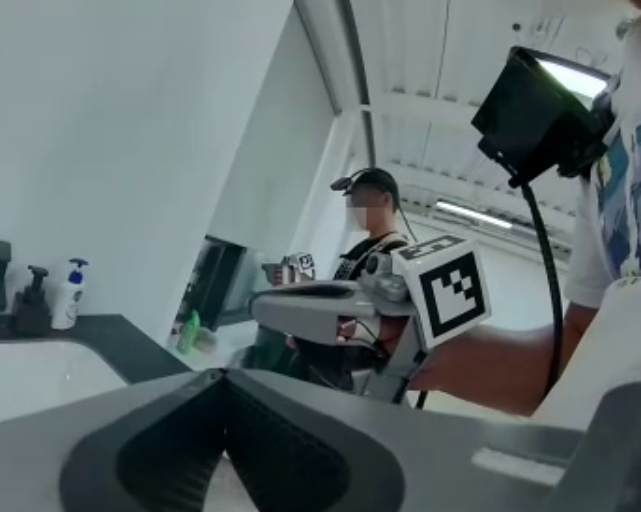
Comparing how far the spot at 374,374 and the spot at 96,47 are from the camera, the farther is the spot at 96,47.
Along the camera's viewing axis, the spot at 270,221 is 2076 mm out.
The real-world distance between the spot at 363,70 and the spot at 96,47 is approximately 2547 mm.
